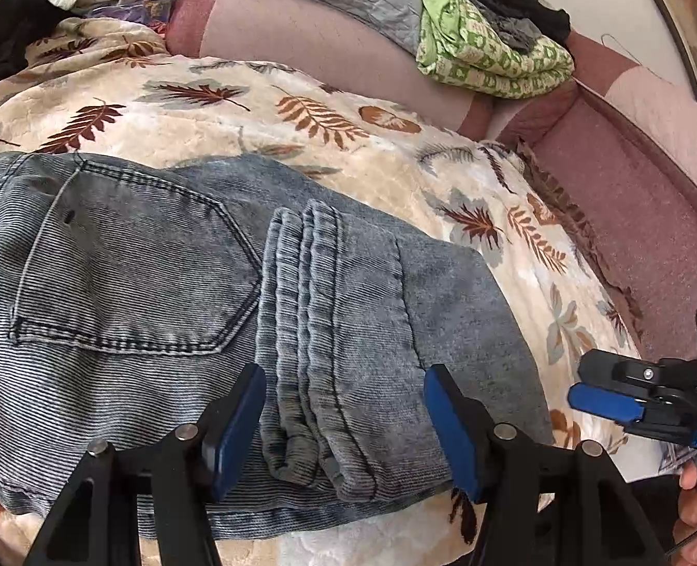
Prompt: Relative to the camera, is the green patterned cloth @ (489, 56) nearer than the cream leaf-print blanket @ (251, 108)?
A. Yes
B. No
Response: B

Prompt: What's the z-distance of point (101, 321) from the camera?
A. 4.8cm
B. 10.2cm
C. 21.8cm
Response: B

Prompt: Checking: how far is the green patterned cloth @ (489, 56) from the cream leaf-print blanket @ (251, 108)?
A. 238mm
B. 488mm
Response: B

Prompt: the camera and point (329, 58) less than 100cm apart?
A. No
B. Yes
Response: B

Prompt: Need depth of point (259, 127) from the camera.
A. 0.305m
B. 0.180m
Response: A

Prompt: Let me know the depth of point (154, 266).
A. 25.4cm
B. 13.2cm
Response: B

